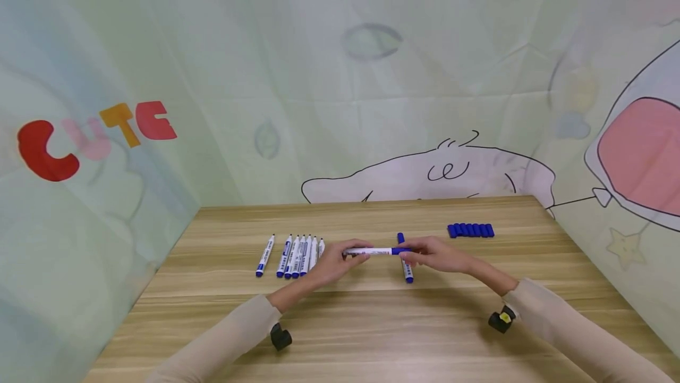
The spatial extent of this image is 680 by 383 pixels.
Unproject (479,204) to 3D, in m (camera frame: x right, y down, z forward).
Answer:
(0.366, 0.041, 0.737)

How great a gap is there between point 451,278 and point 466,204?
274mm

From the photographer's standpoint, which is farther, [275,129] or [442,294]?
[275,129]

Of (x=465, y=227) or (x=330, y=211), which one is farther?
(x=330, y=211)

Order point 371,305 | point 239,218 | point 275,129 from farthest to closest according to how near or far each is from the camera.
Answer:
1. point 239,218
2. point 275,129
3. point 371,305

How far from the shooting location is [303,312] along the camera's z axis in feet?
1.668

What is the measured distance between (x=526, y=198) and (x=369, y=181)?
1.520 ft

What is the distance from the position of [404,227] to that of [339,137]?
304 millimetres

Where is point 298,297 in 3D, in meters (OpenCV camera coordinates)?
(-0.089, 0.198, 0.440)

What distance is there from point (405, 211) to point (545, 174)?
0.378 m

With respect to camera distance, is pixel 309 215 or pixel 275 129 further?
pixel 309 215

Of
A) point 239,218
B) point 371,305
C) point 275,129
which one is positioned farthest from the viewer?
point 239,218

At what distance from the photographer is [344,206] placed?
750 millimetres

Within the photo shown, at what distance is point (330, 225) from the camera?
691mm

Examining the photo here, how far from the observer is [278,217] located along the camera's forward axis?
71.6 centimetres

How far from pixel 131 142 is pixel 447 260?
691mm

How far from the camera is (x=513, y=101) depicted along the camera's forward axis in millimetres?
594

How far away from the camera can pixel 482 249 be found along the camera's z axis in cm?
62.1

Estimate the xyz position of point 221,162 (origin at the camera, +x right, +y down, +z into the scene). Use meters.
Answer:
(-0.338, -0.084, 0.682)

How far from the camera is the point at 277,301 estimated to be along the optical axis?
1.383ft

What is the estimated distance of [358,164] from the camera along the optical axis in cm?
68.3

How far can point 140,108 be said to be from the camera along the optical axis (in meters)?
0.566

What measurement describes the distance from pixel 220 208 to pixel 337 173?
1.183ft
